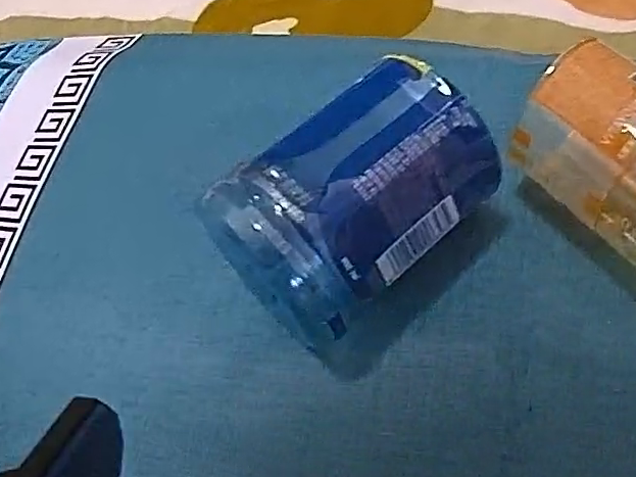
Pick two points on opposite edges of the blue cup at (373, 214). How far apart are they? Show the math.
Actual size: about 5.8 cm
Opposite edges: (304, 120), (413, 268)
Apparent size = sqrt((413 - 304)^2 + (268 - 120)^2) = 184 px
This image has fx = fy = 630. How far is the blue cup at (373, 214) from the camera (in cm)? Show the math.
Distance = focal length * actual size / apparent size = 630 * 5.8 / 184 = 19.9 cm
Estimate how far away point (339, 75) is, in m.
0.29
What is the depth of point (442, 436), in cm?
19.8
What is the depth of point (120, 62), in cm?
31.9
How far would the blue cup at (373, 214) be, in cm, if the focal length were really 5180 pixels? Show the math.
Distance = focal length * actual size / apparent size = 5180 * 5.8 / 184 = 163.3 cm
